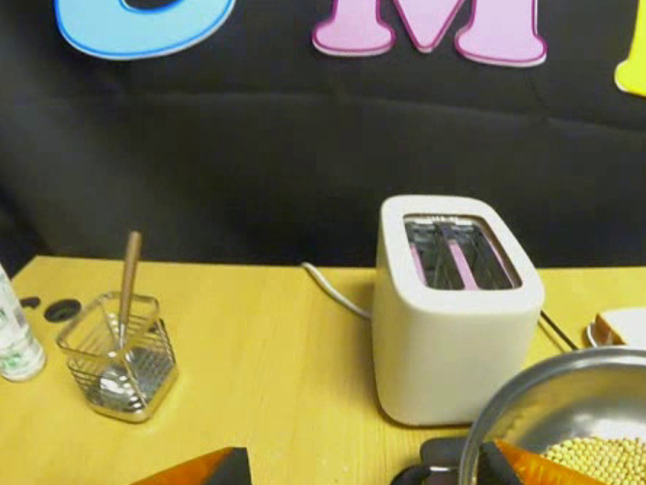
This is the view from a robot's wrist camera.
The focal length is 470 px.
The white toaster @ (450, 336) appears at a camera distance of 34.6 cm.
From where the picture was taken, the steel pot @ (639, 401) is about 28.0 cm away.
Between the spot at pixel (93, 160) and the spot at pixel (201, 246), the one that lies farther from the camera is the spot at pixel (201, 246).
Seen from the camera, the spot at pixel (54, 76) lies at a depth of 60.9 cm.
